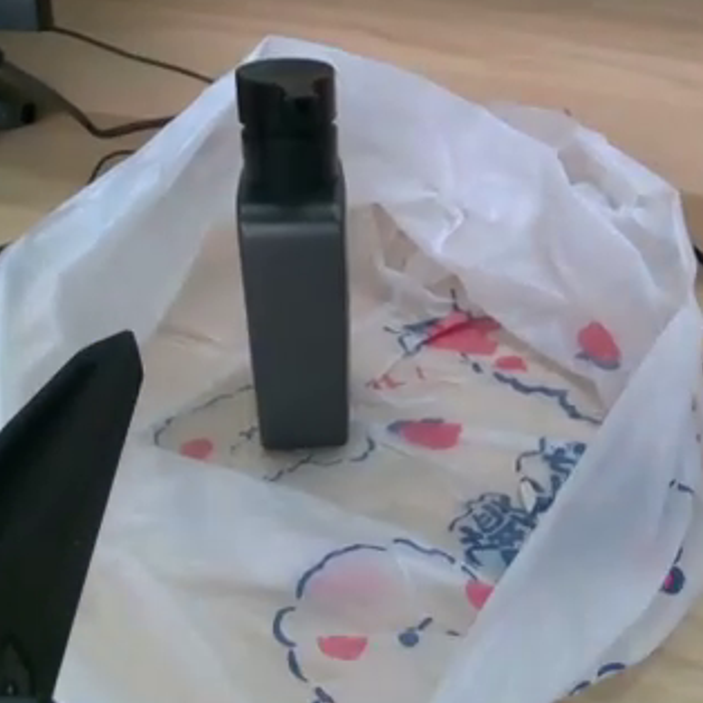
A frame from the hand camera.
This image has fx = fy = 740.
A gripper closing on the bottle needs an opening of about 1.3 inches.
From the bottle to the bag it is 6.4 inches.
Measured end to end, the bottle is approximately 5.5 inches.
